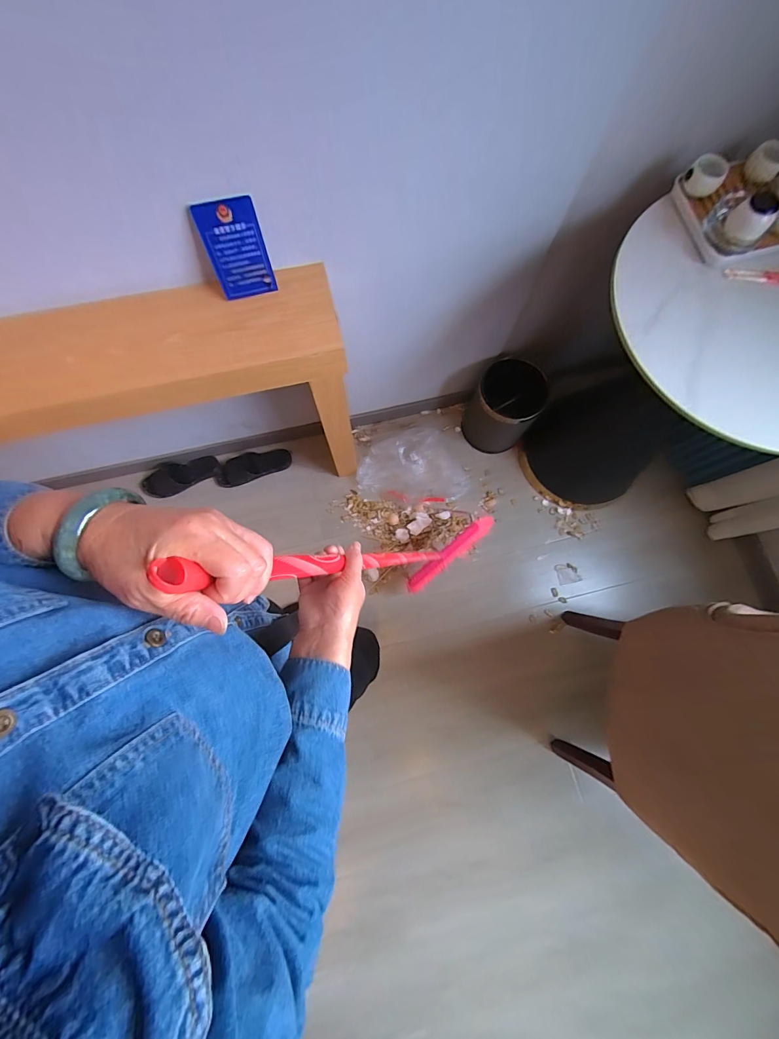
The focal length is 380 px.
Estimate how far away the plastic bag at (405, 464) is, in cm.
128.2
